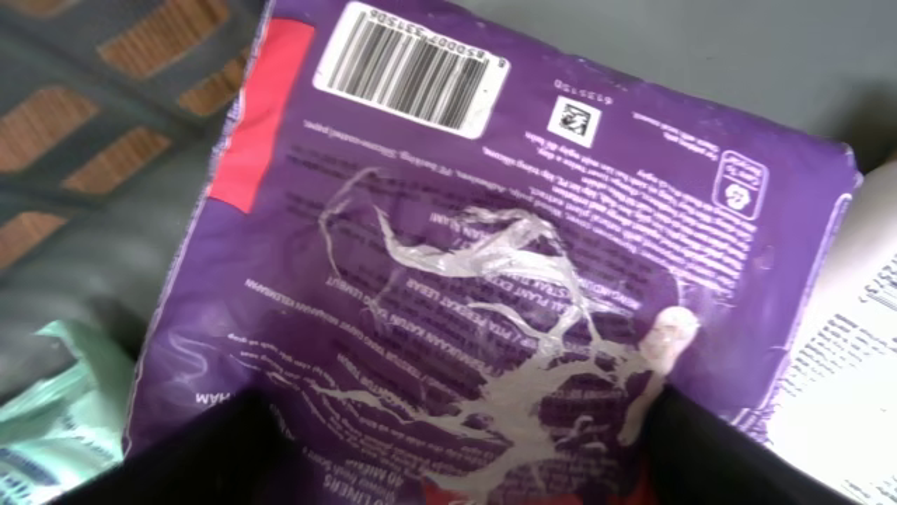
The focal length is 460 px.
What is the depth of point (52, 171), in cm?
10.9
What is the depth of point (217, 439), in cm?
7.6
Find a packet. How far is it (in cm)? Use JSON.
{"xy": [443, 233], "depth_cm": 7.7}
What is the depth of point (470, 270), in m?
0.08
